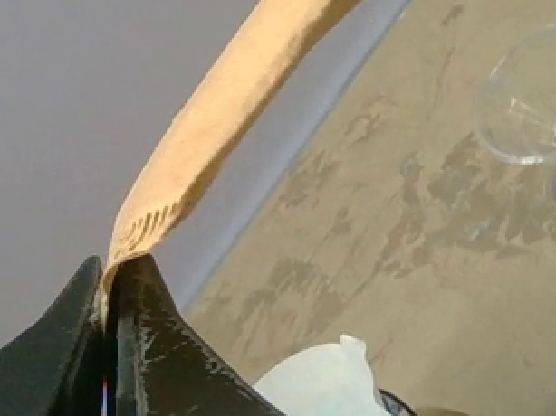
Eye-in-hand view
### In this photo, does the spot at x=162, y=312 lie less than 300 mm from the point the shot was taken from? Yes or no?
yes

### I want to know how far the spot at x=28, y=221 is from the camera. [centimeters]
about 69.3 cm

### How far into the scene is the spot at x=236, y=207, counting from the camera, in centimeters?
about 77.9 cm

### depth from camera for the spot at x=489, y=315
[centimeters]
about 51.8 cm

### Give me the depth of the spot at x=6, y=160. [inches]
about 26.3 in

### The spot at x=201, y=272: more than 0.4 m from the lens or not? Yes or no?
yes

